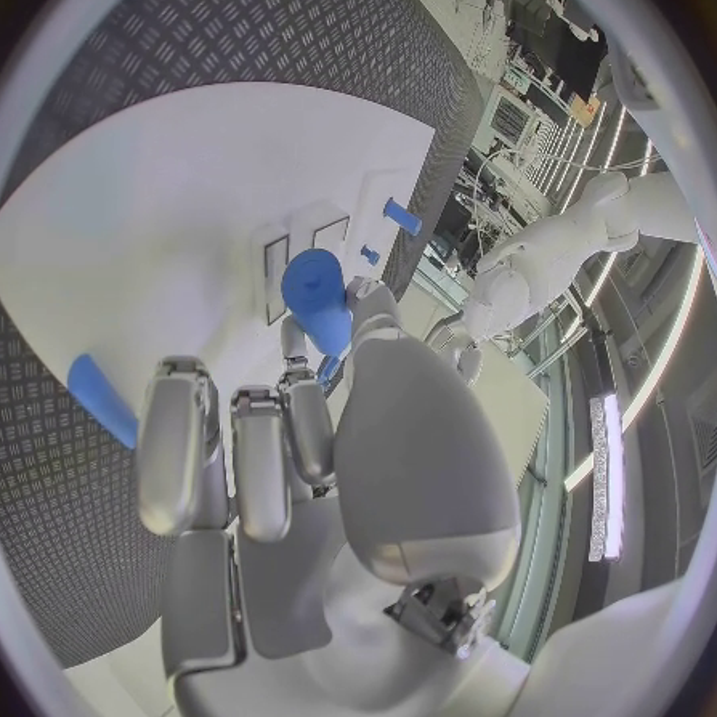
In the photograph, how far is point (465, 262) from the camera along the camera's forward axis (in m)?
1.635

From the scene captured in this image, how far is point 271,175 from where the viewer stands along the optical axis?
0.097 metres

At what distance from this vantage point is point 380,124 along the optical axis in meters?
0.143

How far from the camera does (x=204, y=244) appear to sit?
0.279 feet

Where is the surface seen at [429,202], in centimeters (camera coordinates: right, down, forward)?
(15.2, -26.4, 40.4)

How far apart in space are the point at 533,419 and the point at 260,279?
1.625 meters

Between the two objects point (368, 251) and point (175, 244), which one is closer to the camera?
point (175, 244)

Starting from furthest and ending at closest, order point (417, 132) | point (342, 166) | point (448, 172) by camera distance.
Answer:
1. point (448, 172)
2. point (417, 132)
3. point (342, 166)

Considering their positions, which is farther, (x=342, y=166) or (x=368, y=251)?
(x=368, y=251)

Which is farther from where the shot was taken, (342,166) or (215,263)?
(342,166)

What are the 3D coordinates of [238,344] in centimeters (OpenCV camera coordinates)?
(-9.1, -0.9, 14.8)

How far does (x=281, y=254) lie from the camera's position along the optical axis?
12.3 centimetres

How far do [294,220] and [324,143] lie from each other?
1.83 inches

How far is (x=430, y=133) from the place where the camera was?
0.736 ft

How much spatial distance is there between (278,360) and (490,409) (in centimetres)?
131.8

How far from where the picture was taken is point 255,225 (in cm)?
10.8

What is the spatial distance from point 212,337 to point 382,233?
232 millimetres

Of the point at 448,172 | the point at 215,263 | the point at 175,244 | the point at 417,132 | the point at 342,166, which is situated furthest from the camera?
the point at 448,172

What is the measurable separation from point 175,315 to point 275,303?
7.0 cm

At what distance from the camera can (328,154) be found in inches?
4.78

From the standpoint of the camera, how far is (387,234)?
0.970 ft

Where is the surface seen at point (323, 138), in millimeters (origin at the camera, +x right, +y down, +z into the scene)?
(-21, -112, 110)

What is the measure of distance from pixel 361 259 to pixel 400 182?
9.2 cm
